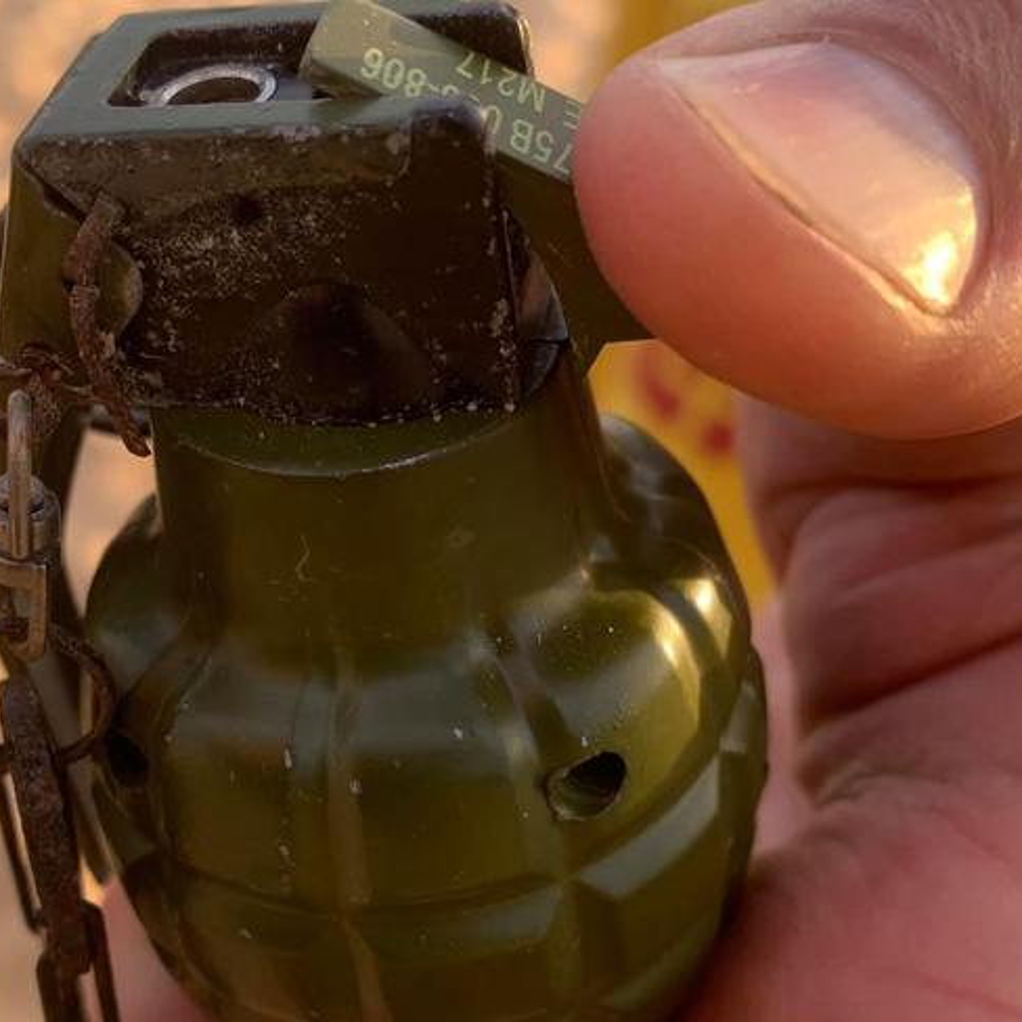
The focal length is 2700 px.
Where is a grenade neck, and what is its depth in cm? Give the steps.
Position in the image: (378, 518)
Edges: (168, 539), (604, 497)
Size in the image = √((604 − 168)² + (539 − 497)²) = 438 px
True size ≈ 2.2 cm
Depth = focal length × true size / size in the image = 2700 × 2.2 / 438 = 13.6 cm
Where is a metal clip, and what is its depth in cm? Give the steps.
Position in the image: (19, 537)
Edges: (15, 390), (26, 660)
Size in the image = √((26 − 15)² + (660 − 390)²) = 270 px
True size ≈ 1.4 cm
Depth = focal length × true size / size in the image = 2700 × 1.4 / 270 = 14.0 cm
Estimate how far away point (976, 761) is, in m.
0.17
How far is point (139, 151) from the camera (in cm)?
12.9
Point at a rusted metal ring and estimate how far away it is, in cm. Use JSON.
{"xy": [19, 633], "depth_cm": 14.2}
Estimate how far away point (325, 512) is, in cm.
13.6
